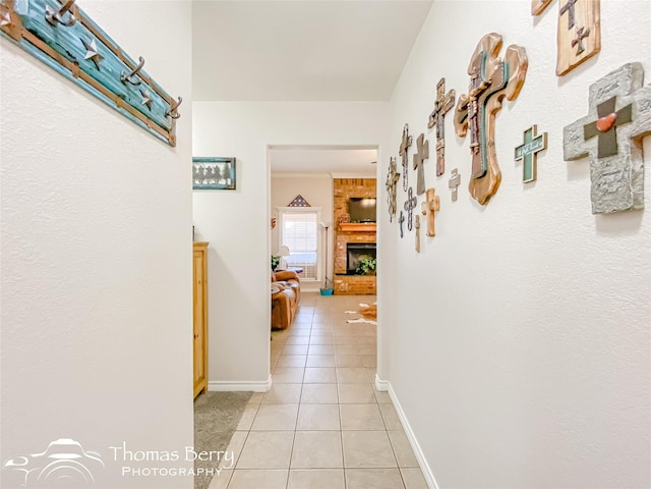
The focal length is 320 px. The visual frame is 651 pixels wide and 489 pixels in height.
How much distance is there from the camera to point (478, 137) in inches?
43.5

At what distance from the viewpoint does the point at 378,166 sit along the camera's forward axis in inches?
111

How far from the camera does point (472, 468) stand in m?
1.19

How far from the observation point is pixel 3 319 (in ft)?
1.83

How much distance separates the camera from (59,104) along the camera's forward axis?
2.22ft

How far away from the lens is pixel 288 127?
276 cm

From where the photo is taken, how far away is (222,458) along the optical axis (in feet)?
6.18

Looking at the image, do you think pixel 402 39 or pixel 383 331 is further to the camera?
pixel 383 331

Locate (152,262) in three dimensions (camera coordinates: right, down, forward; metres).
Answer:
(-0.57, 0.06, 1.06)

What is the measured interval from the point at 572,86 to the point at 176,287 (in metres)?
1.34

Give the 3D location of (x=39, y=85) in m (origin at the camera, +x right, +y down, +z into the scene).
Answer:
(-0.56, -0.31, 0.63)

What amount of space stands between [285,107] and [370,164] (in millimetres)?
3690

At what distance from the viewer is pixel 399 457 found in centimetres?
188

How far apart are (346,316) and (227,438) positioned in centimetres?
342

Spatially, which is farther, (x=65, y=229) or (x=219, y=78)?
(x=219, y=78)

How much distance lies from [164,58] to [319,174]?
634 centimetres

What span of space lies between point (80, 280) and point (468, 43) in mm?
1485

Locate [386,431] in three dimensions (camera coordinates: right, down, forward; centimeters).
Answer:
(40, 124, 213)

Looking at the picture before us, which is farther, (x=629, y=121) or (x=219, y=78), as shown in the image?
(x=219, y=78)

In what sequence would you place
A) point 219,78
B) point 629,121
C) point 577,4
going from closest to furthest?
1. point 629,121
2. point 577,4
3. point 219,78

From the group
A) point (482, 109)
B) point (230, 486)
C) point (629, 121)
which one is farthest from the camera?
point (230, 486)

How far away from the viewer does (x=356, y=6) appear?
5.37 ft

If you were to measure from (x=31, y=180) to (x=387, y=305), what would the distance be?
8.11 feet
